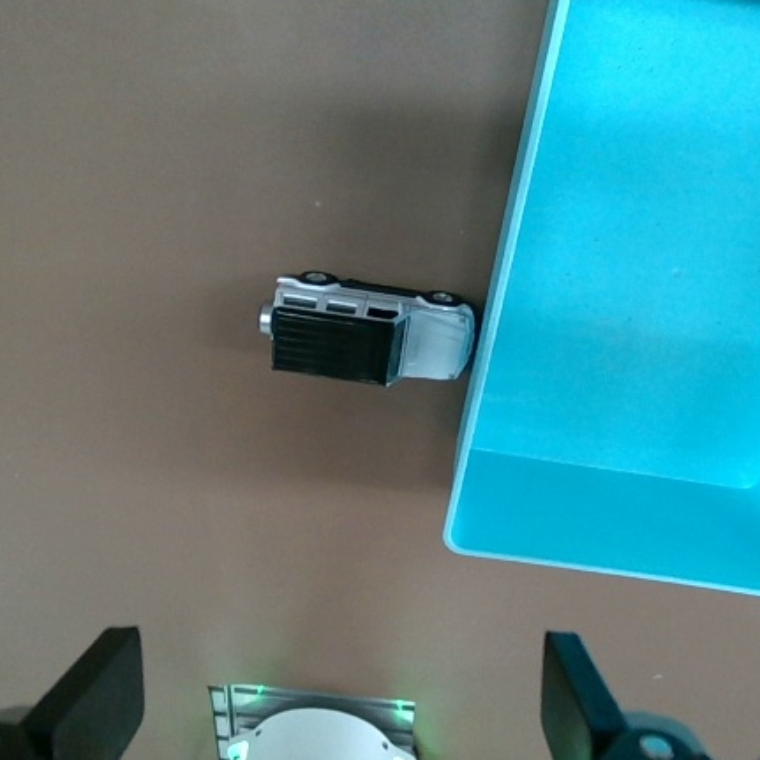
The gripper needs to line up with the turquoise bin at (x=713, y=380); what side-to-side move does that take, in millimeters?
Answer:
right 225
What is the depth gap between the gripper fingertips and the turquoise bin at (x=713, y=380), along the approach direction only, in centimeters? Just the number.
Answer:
29.0
